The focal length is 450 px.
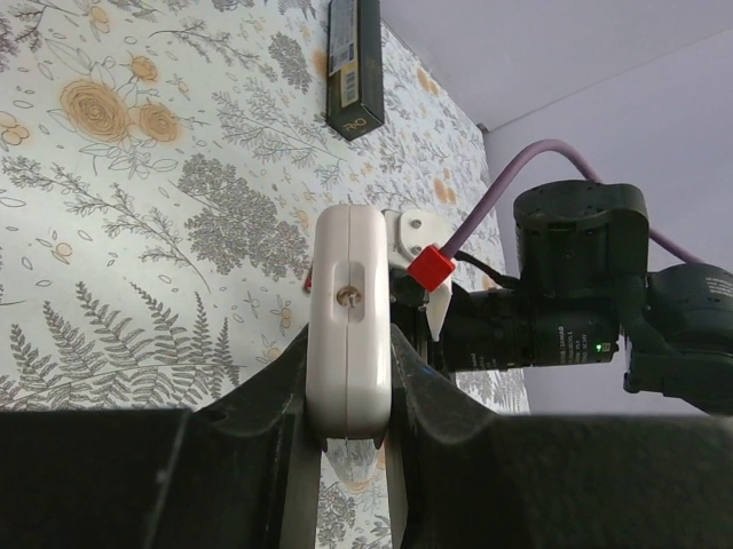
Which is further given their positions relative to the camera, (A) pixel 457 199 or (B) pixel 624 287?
(A) pixel 457 199

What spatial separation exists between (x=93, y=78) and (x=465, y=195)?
0.599 meters

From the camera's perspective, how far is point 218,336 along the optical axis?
303 millimetres

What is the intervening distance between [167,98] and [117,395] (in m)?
0.204

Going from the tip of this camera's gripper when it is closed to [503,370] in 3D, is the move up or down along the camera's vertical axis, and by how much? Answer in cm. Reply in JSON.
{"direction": "down", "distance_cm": 4.5}

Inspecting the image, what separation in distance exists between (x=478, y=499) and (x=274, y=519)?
1.46 inches

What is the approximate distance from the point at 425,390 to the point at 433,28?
0.770m

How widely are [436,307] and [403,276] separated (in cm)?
3.7

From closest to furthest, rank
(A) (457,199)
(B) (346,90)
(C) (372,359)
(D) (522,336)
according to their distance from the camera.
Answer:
(C) (372,359) < (D) (522,336) < (B) (346,90) < (A) (457,199)

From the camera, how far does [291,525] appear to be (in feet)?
0.228

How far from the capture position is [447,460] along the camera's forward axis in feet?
0.144

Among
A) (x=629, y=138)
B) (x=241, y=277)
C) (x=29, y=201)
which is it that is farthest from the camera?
(x=629, y=138)

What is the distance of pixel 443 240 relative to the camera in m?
0.266

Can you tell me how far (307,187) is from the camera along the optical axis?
16.56 inches

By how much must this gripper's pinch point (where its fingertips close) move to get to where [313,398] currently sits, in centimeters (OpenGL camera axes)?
(-0.7, -0.5, 6.3)

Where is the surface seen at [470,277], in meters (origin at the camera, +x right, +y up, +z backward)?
(0.172, 0.002, -0.688)

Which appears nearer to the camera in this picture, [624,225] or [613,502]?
[613,502]

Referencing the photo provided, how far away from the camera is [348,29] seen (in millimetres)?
494

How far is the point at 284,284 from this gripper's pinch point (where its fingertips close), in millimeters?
224

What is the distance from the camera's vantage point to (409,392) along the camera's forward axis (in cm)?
8.6

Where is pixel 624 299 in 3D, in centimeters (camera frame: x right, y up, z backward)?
(15.7, -1.2, -26.1)

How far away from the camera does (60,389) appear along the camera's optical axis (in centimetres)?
22.1

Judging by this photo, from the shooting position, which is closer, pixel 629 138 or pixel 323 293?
pixel 323 293

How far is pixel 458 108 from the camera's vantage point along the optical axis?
84.9cm

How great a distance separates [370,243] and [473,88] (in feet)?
2.851

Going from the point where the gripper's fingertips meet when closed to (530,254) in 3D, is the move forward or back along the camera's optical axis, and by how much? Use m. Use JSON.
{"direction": "forward", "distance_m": 0.121}

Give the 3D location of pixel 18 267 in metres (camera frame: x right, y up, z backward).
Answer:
(-0.168, 0.006, -0.220)
